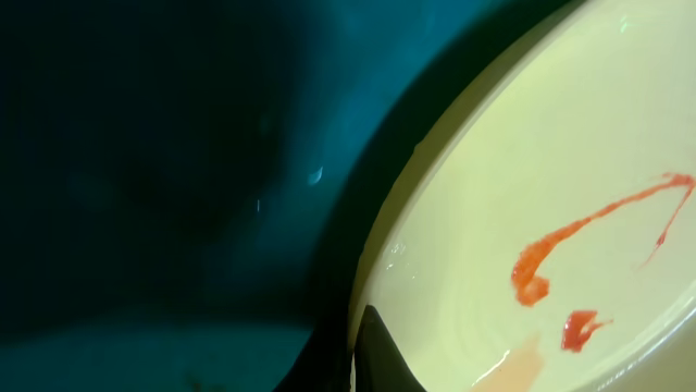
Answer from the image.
Q1. Which one's further back, the surface at <330, 235> or the surface at <653, 182>?
A1. surface at <653, 182>

Q2. Would you say the surface at <241, 66> is behind the surface at <537, 358>, depth-wise, from the camera's view?
A2. No

Q3. For this image, determine the depth of the surface at <284, 224>. Use metres. Digits only.
A3. 0.081

Q4. Range to the surface at <575, 289> in metres? Digits only.
A4. 0.123

